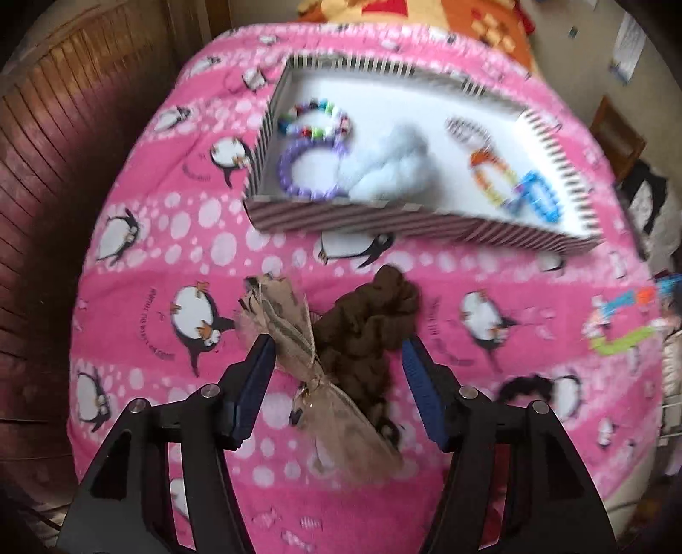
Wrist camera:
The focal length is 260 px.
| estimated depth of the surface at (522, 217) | 19.7 centimetres |
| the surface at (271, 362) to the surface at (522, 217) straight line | 23.9 centimetres |
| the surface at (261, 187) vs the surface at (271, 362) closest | The surface at (271, 362) |
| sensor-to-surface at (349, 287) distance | 16.2 centimetres |
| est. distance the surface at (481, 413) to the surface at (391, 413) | 8.3 centimetres |
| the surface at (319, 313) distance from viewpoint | 15.5 centimetres |
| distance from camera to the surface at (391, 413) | 13.7 centimetres |
